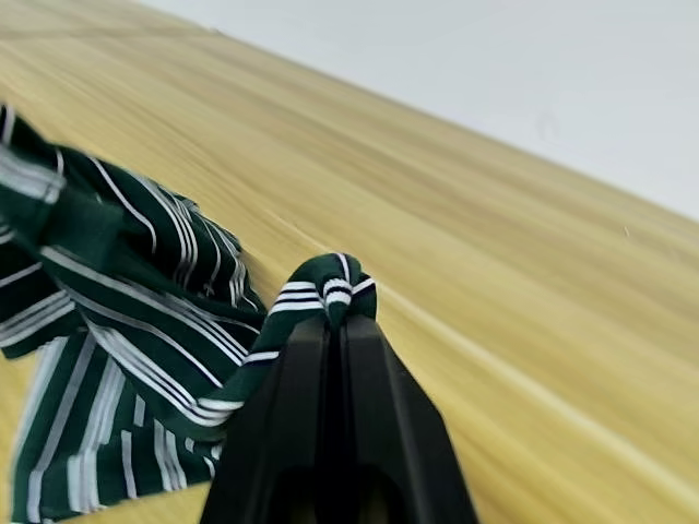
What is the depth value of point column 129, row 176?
15.5 cm or so.
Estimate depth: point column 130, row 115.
Maybe 40.8 cm.
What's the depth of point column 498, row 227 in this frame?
It's about 35.6 cm away.
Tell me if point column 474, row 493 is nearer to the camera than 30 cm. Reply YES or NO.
YES
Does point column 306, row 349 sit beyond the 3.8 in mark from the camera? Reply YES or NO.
NO
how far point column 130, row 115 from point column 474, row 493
About 51.5 cm.
